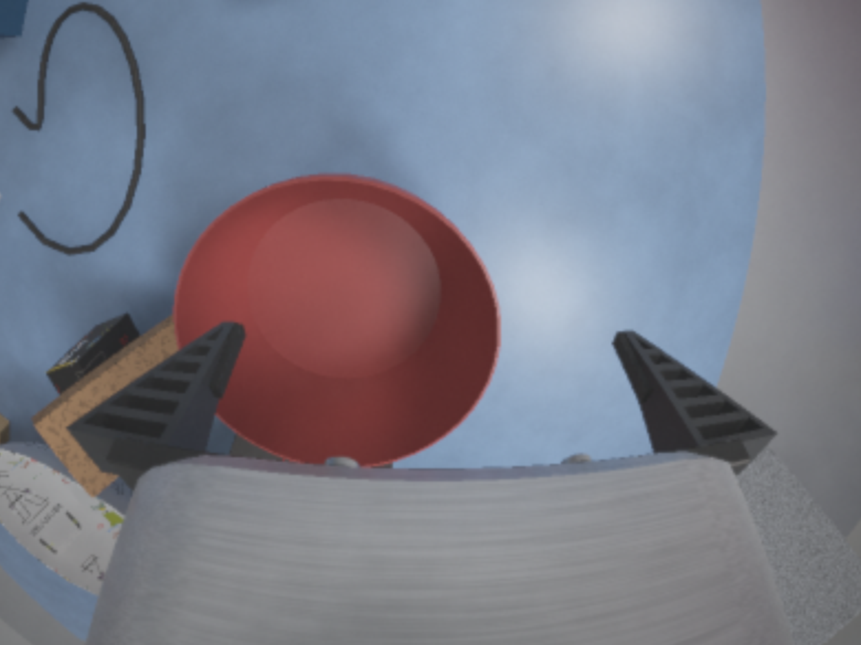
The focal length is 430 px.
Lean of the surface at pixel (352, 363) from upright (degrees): 90 degrees
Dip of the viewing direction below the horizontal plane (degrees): 62 degrees
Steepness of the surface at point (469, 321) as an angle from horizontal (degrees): 70 degrees
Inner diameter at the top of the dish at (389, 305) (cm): 13 cm
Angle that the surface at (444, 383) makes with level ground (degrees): 73 degrees
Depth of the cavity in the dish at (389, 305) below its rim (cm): 5 cm
